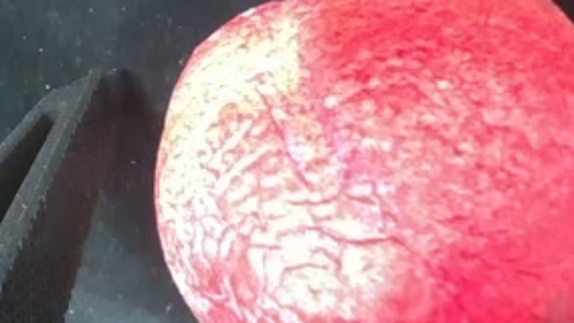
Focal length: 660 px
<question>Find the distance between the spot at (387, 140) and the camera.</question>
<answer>69mm</answer>
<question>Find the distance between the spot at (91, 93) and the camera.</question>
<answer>115mm</answer>
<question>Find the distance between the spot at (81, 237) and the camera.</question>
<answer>109mm</answer>
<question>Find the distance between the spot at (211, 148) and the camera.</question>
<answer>77mm</answer>
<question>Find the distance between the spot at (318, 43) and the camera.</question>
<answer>79mm</answer>
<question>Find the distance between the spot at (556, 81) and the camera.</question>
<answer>73mm</answer>
